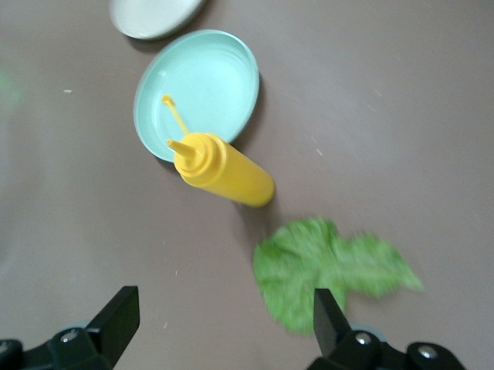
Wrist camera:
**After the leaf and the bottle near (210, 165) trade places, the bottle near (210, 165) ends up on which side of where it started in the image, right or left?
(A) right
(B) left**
A

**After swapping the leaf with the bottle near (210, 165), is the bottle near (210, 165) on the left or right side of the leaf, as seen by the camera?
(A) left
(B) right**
B

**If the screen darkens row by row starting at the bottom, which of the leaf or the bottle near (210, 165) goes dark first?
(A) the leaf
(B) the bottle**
A

